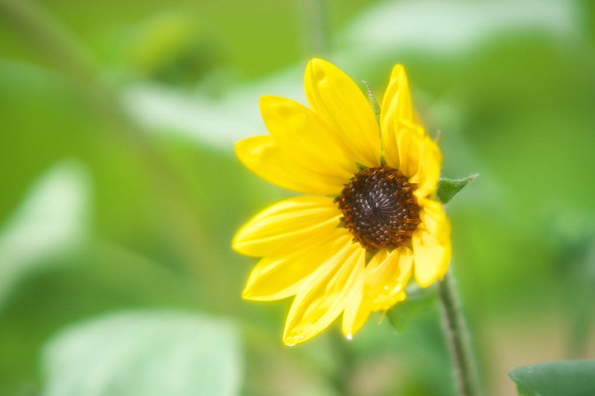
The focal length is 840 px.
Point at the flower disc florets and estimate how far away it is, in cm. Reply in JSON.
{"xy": [380, 208], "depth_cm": 20.0}
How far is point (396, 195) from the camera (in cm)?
19.7
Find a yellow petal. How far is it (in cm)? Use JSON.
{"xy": [284, 167], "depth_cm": 18.5}
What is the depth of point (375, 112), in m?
0.179
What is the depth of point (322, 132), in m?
0.182
